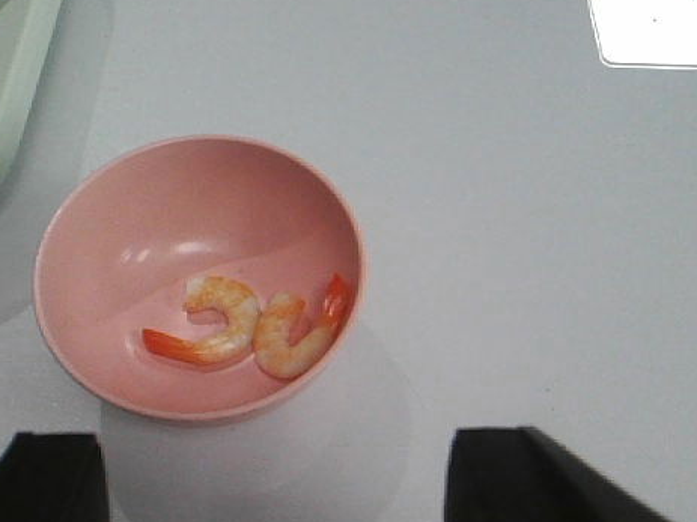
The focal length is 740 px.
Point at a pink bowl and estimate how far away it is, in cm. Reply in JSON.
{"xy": [182, 208], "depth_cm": 34.7}
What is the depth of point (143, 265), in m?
0.348
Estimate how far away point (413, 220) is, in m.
0.379
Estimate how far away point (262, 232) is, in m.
0.349
